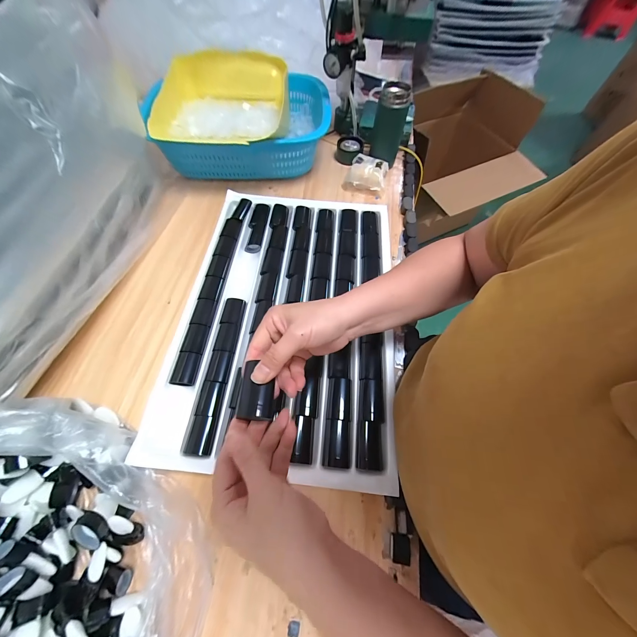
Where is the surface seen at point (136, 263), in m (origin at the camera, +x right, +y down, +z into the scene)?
(-0.310, -0.093, 0.462)

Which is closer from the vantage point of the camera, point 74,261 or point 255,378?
point 255,378

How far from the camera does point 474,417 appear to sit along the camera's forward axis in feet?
0.584

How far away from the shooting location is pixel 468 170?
3.524ft

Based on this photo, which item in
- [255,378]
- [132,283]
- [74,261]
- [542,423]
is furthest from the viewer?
[132,283]

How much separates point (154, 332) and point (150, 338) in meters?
0.011

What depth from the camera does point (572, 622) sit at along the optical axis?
4.80 inches

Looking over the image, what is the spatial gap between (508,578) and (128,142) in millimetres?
659

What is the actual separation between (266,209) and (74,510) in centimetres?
53.6

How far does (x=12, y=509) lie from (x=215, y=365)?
245 millimetres

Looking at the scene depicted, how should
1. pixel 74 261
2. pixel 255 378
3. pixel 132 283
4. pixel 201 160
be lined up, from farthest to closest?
1. pixel 201 160
2. pixel 132 283
3. pixel 74 261
4. pixel 255 378

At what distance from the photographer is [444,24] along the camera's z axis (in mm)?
1188

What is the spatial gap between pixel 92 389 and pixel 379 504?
1.450 ft

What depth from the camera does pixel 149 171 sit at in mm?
536

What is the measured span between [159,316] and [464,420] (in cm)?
46.9

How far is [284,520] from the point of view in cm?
20.6

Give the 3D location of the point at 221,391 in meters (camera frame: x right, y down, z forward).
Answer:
(-0.137, 0.104, 0.384)

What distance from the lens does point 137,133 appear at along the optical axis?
0.462m

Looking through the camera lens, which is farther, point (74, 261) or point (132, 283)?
point (132, 283)

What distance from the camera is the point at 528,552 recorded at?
0.453 feet

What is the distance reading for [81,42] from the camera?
31.8cm

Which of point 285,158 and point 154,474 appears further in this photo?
point 285,158

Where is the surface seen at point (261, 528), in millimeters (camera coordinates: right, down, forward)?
(-43, 158, 204)
